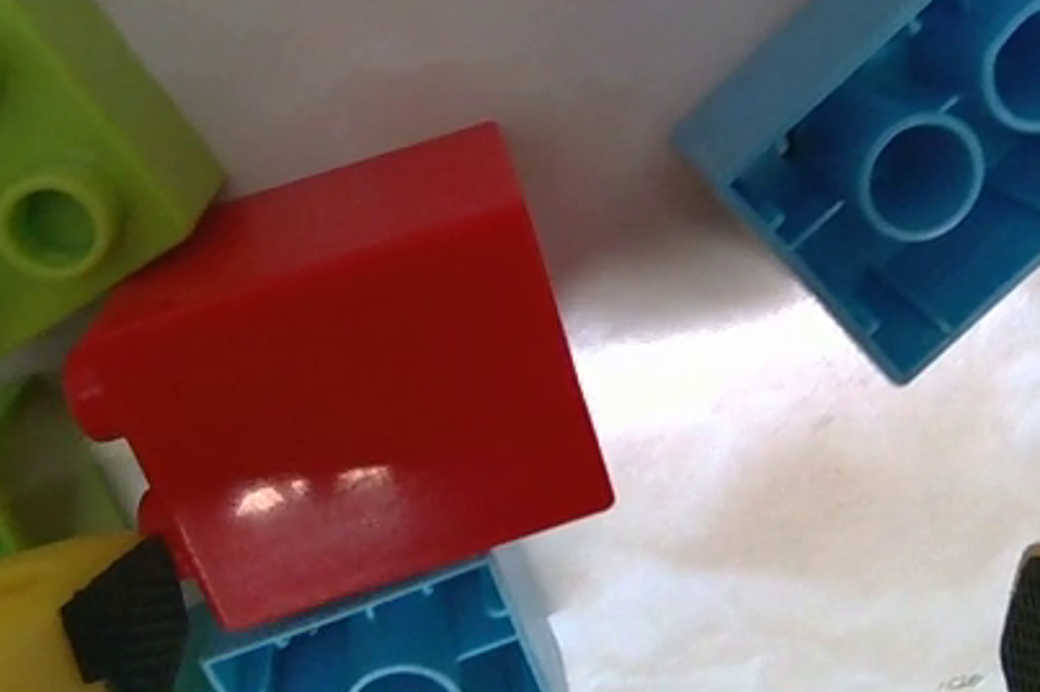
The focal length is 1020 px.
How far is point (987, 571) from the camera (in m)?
0.145
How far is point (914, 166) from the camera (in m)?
0.107
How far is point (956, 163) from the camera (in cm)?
10.3
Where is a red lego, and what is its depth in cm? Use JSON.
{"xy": [336, 388], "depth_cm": 8.9}
